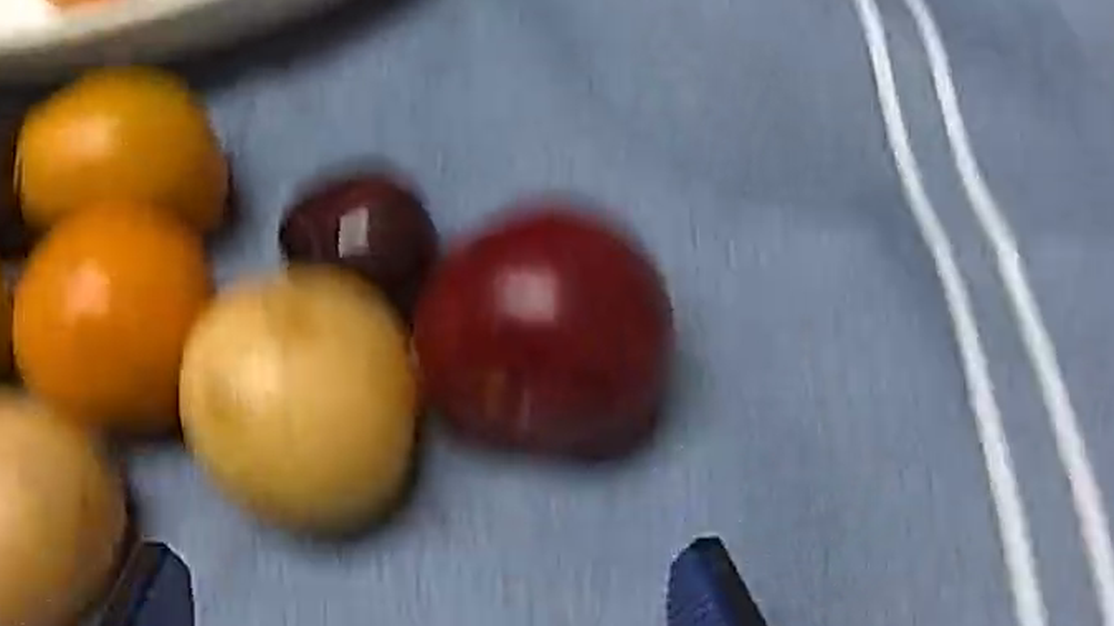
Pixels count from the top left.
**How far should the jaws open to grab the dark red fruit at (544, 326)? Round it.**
Approximately 4 centimetres.

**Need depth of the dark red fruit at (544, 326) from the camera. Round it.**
Approximately 14 centimetres.

